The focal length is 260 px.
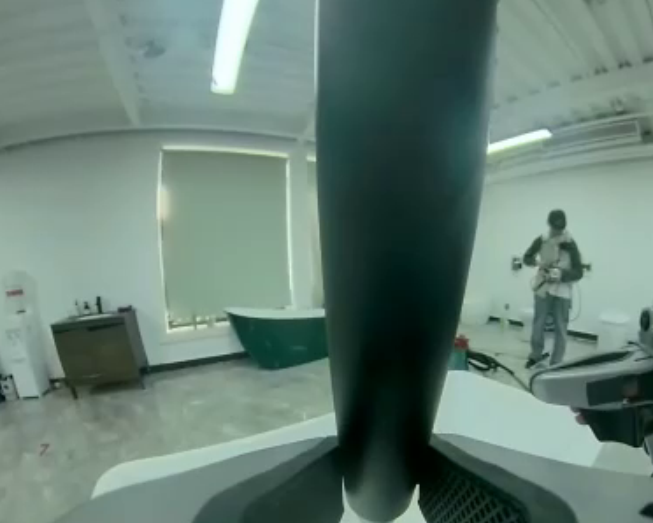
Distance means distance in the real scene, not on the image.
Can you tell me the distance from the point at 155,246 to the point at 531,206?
17.077 feet

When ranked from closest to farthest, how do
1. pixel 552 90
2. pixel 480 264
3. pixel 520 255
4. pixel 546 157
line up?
pixel 552 90
pixel 546 157
pixel 520 255
pixel 480 264

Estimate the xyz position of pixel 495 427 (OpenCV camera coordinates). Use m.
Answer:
(0.710, 0.701, 0.850)

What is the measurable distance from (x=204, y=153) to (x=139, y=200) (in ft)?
3.110

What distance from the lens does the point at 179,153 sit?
3.076 meters

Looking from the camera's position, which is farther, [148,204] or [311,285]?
[311,285]

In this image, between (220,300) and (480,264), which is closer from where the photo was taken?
(220,300)

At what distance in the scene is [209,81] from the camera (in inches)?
93.79

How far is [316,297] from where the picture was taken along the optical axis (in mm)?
3672

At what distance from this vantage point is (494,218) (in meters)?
4.106

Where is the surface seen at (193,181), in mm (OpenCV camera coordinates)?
(-1609, -985, 3146)

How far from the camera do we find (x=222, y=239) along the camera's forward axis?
3279 mm

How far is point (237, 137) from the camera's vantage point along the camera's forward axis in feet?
10.934

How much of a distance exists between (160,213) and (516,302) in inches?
207.32

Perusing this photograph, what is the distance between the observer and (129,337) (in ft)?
7.608

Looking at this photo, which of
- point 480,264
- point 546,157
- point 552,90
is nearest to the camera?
point 552,90

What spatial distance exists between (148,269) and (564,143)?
5.264 m

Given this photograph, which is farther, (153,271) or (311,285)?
(311,285)

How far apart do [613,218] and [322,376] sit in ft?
13.694

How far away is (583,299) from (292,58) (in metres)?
4.546

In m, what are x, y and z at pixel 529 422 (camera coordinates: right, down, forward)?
(0.747, 0.590, 0.701)

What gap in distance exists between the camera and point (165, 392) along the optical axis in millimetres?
2251

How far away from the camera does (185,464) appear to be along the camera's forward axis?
2.051 ft
